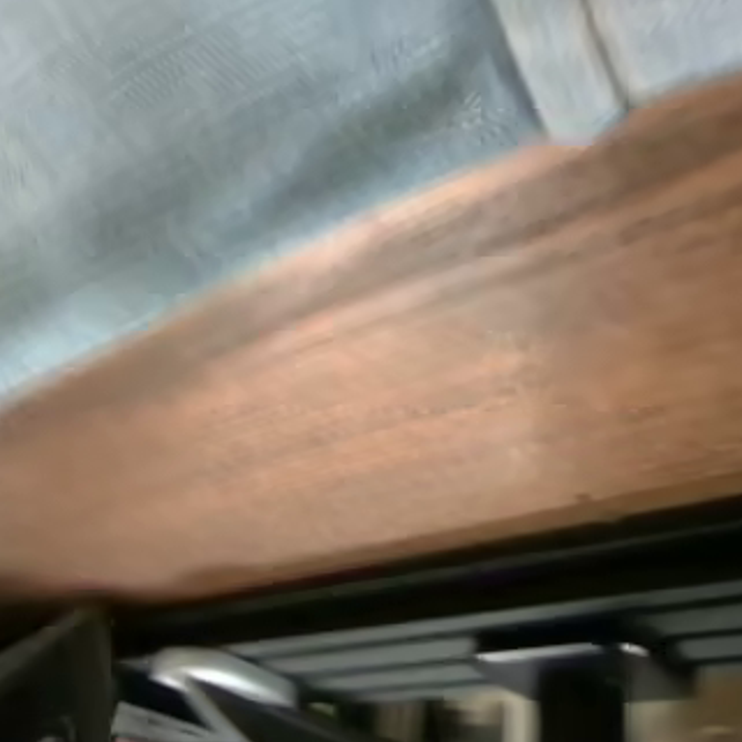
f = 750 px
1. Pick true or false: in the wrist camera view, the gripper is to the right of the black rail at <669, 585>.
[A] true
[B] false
[B]
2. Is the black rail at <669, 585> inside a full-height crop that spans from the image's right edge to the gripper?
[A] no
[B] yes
[B]
